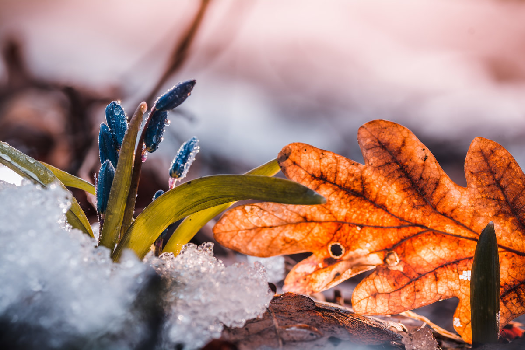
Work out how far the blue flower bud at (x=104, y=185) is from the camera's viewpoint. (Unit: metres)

0.079

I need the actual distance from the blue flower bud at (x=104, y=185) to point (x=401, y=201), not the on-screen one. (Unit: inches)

2.7

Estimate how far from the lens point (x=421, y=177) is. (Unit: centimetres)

8.6

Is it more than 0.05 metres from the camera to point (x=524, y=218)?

Yep.

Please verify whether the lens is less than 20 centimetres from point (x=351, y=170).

Yep.

